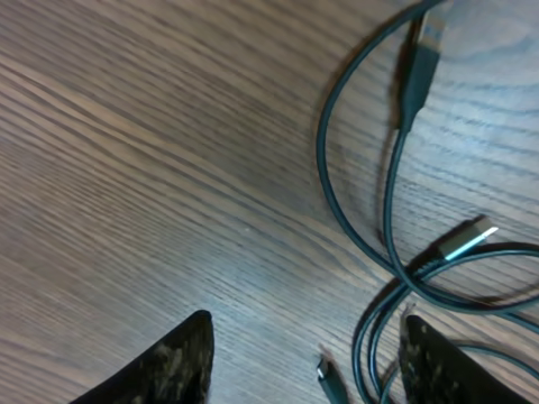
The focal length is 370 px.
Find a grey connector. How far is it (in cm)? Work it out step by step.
Position in the image: (471, 235)
Opposite edges: (440, 253), (490, 222)
Size in the image = √((490 − 440)² + (253 − 222)²) = 59 px
Physical size ≈ 2.9 cm
Distance = focal length × physical size / size in the image = 370 × 2.9 / 59 = 18.2 cm
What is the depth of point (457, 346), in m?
0.201
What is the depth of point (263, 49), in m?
0.171
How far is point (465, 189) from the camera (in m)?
0.178
